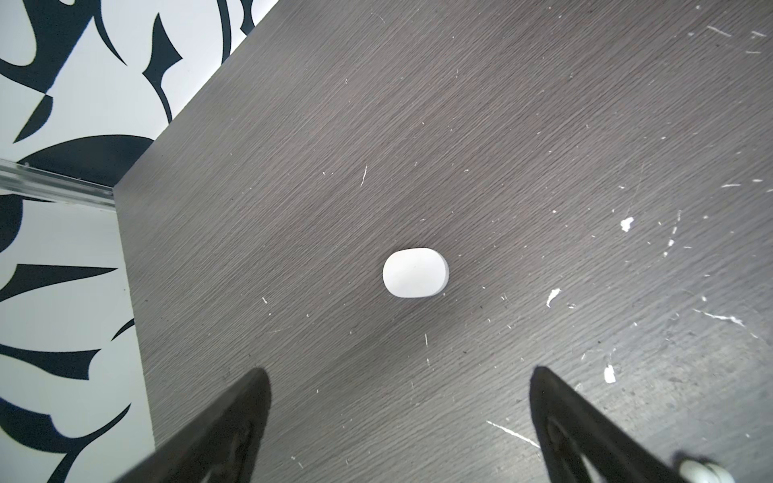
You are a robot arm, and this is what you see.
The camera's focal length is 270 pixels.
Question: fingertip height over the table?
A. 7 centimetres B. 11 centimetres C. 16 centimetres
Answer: C.

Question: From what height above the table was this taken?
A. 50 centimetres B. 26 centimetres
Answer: B.

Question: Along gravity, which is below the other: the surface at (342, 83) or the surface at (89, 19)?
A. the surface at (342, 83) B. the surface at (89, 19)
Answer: A.

